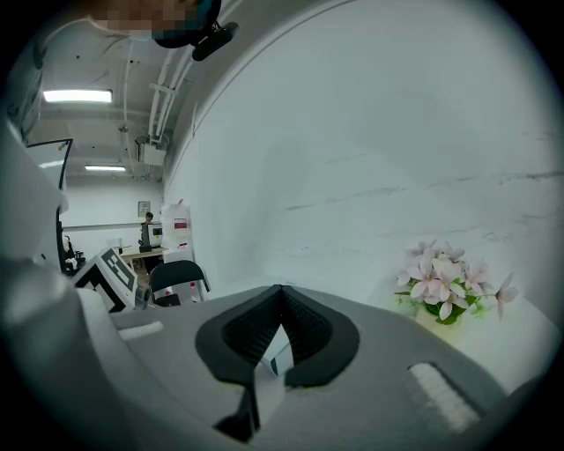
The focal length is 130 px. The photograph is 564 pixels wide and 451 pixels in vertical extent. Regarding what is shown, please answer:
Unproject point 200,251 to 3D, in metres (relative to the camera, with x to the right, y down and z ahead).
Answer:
(-0.704, 0.241, 1.032)

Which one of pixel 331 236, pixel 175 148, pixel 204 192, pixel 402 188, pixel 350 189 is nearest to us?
pixel 402 188

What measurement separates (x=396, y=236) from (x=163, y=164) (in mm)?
4864

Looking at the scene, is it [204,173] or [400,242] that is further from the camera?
[204,173]

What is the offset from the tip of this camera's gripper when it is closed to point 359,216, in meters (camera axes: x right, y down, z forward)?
(0.195, -0.071, 0.189)

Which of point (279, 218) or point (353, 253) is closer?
point (353, 253)

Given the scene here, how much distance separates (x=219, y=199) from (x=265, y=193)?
1.281 ft

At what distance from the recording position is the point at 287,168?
42.2cm

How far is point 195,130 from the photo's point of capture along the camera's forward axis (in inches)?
43.95

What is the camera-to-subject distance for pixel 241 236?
1.996ft

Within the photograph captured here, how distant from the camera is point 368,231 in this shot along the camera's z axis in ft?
0.932

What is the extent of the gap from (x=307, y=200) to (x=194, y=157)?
1.313 m

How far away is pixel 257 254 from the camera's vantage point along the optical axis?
1.778 feet

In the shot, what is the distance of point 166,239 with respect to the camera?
3.485 ft

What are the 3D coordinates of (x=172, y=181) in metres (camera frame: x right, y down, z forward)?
(-2.175, -0.826, 2.138)

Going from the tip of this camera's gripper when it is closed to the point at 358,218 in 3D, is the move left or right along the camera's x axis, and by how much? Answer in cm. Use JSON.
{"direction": "right", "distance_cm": 19.2}

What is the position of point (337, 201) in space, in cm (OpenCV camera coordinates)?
(14.3, -5.8, 33.1)

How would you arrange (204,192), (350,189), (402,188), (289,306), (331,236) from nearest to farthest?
(289,306) → (402,188) → (350,189) → (331,236) → (204,192)

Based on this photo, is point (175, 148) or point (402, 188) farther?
point (175, 148)

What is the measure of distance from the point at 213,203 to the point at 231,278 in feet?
1.572

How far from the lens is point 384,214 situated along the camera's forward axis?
25.9cm

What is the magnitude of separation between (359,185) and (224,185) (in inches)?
26.03

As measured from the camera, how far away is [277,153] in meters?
0.447

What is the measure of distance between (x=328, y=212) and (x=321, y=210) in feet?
0.072

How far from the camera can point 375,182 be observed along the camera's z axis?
0.266m

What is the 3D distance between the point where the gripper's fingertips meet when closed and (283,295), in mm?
12

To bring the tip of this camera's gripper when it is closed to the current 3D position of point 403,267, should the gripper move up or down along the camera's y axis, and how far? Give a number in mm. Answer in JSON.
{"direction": "down", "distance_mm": 46}
